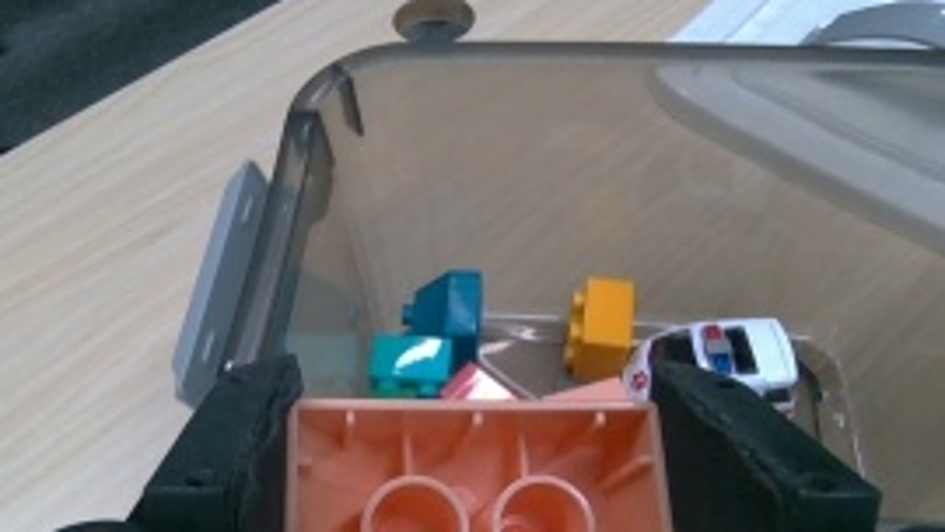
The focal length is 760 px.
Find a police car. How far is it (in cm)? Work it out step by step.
Location: (736, 348)
Edges: (633, 350), (797, 369)
Apparent size = sqrt((797 - 633)^2 + (369 - 350)^2) = 165 px
Actual size ≈ 5.9 cm
Distance = focal length * actual size / apparent size = 760 * 5.9 / 165 = 27.2 cm
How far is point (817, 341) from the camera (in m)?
0.332
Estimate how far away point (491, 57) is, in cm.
24.6
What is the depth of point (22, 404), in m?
0.341
